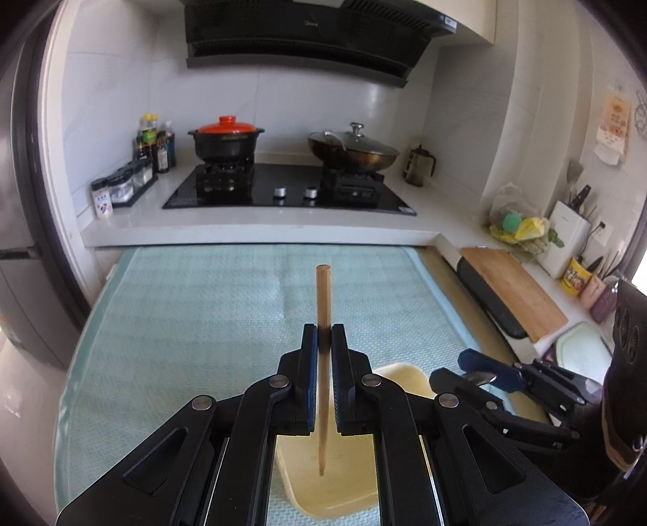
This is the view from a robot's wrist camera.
the surface at (x=220, y=153) depth (from camera): 0.650 m
closest between the gas hob at (x=283, y=189) and the surface at (x=185, y=357): the surface at (x=185, y=357)
measured depth of the lidded wok at (x=352, y=149): 0.654 m
estimated 3D distance, the red lid at (x=227, y=127) to the lidded wok at (x=352, y=149): 0.379 m
camera range gap the red lid at (x=227, y=127) over the surface at (x=502, y=332): 0.191 m
estimated depth of the surface at (x=217, y=324): 0.393 m
